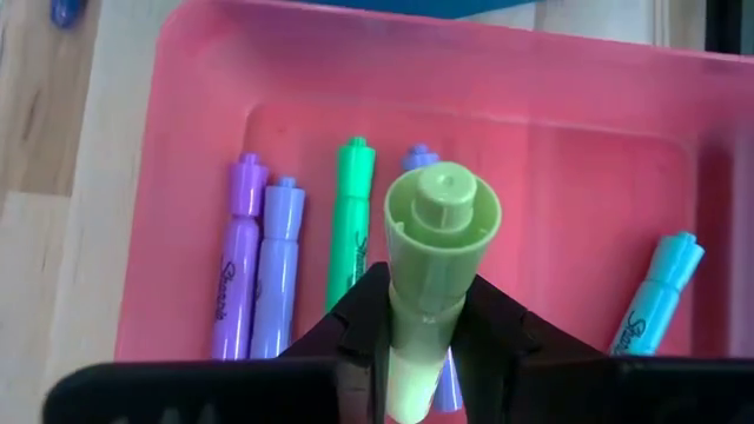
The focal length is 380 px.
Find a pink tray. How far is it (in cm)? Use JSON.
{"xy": [590, 123], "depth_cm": 19.2}
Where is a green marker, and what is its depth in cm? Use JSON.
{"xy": [355, 153], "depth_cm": 17.5}
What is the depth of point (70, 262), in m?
0.182
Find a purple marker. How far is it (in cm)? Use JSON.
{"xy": [233, 312], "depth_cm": 16.7}
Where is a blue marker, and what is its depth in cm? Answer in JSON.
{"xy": [679, 253], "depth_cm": 18.0}
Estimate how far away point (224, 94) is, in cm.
16.8
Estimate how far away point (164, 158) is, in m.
0.132
